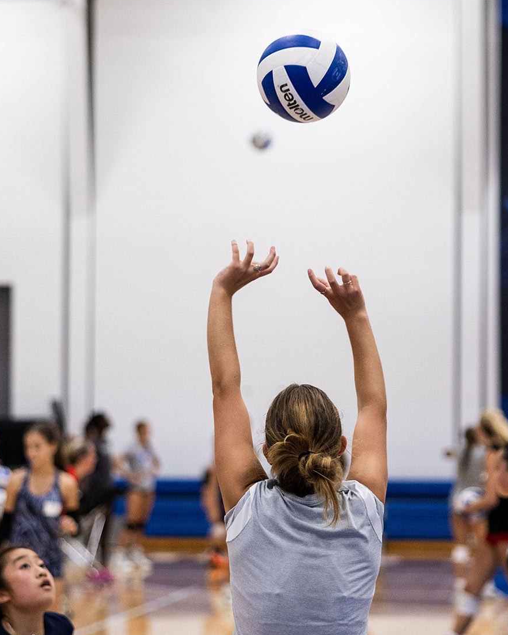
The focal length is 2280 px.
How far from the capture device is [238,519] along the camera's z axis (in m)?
4.34

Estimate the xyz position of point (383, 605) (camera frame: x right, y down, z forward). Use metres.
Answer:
(1.19, 2.63, 20.84)

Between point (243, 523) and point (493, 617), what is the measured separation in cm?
1599

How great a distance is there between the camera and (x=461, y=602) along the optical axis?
14353 millimetres

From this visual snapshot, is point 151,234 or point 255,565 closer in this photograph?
point 255,565

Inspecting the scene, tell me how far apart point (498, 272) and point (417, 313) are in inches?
46.2

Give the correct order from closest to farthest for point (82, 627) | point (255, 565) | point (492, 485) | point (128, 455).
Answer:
1. point (255, 565)
2. point (492, 485)
3. point (82, 627)
4. point (128, 455)

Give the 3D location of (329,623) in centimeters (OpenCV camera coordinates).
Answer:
(14, 57, 425)

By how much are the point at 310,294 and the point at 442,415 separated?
7.68 feet

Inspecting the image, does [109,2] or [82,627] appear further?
[109,2]

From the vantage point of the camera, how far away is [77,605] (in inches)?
811

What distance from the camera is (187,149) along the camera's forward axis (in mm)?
30458

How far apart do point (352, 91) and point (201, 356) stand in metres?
4.03

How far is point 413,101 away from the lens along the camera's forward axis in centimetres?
2978

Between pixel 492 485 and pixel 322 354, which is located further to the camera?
pixel 322 354

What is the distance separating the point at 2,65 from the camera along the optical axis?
31.0 meters

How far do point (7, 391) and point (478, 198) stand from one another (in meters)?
6.94

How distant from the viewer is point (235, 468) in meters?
4.46

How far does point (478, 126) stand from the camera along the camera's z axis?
28.8 metres

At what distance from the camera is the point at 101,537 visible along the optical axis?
24.8 meters

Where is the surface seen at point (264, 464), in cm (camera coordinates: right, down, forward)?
(12, 164, 2539)

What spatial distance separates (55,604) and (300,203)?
747 inches

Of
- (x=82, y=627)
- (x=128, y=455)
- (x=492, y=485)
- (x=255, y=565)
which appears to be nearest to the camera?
(x=255, y=565)
